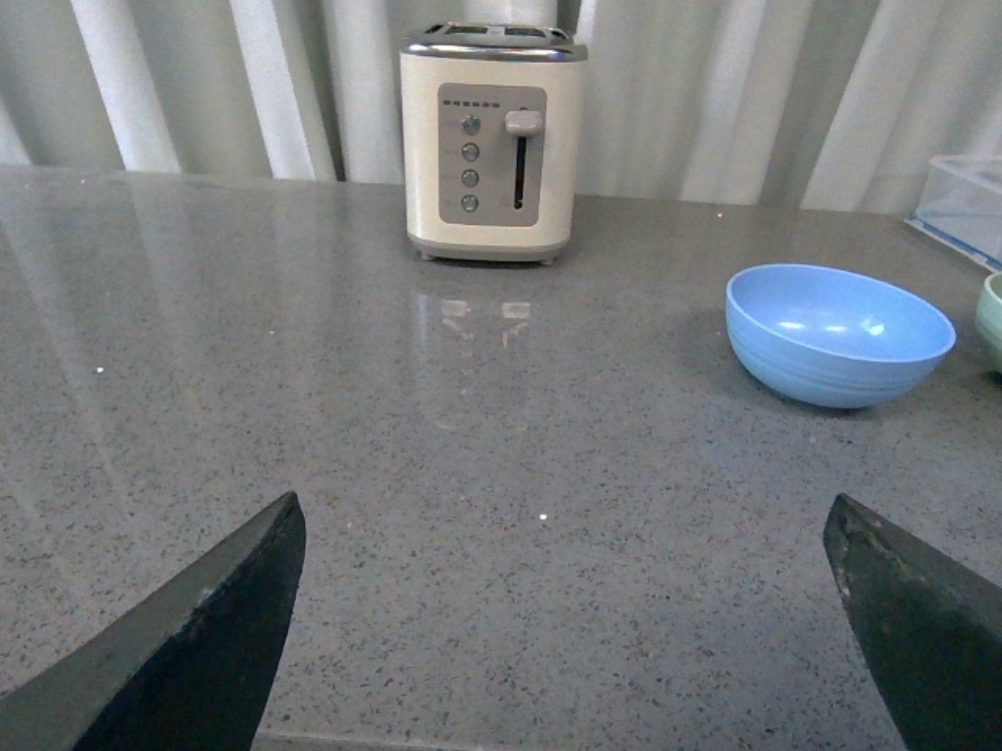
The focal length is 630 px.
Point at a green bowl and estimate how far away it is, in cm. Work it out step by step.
Pixel: (990, 304)
Edges: (988, 277), (988, 357)
Size in pixels = 357 − 277 = 80 px
Actual size ≈ 5.5 cm
Distance = focal length × actual size / size in pixels = 630 × 5.5 / 80 = 43.3 cm
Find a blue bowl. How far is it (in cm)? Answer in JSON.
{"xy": [833, 337], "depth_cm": 45.0}
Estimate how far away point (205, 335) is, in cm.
45.4
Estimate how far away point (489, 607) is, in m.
0.267
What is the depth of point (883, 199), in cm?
77.8
